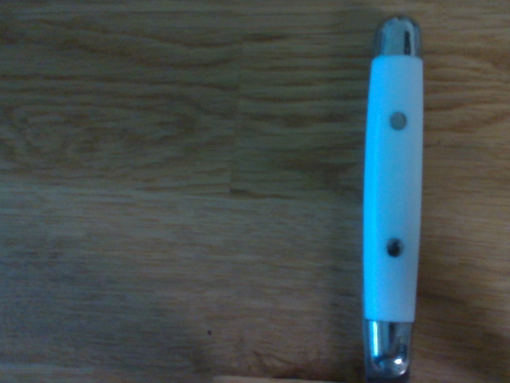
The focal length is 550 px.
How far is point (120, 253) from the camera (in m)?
0.15
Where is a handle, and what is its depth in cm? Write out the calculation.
Location: (394, 200)
Edges: (362, 199), (420, 200)
Span in pixels = sqrt((420 - 362)**2 + (200 - 199)**2) = 58 px
Physical span ~ 1.5 cm
Distance = focal length * physical span / span in pixels = 550 * 1.5 / 58 = 14.2 cm
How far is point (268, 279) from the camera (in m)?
0.15
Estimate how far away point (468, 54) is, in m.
0.16
